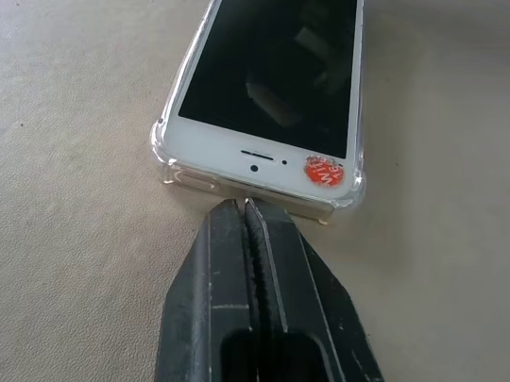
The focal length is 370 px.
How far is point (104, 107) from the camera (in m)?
0.122
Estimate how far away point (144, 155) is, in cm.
11.3
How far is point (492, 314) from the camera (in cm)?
9.7
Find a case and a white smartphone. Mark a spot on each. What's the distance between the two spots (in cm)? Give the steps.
Case: at (173, 172), depth ≈ 10.3 cm
White smartphone: at (261, 115), depth ≈ 11.3 cm
Gap across the image ≈ 3.1 cm
Depth gap = 11.3 - 10.3 = 1.0 cm
Straight-line distance = √(gap across the image² + depth gap²) = √(3.1² + 1.0²) = 3.3 cm
